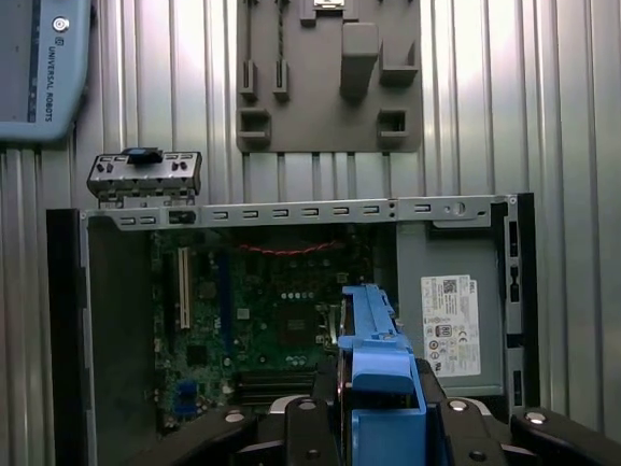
Quick one: is the grey fixture block at column 328, row 53 farther from the lens than the grey power supply, or closer?
farther
Determine if the small bracket sits right or left of the teach pendant in the picture.
right
To end up at the small bracket, should the grey fixture block at column 328, row 53 be nudged left or right?
left
The grey fixture block at column 328, row 53 is where the grey power supply has to end up. Which way does it move, left or right?
left
is the grey power supply down or up from the grey fixture block at column 328, row 53 in the photo? one word answer
down
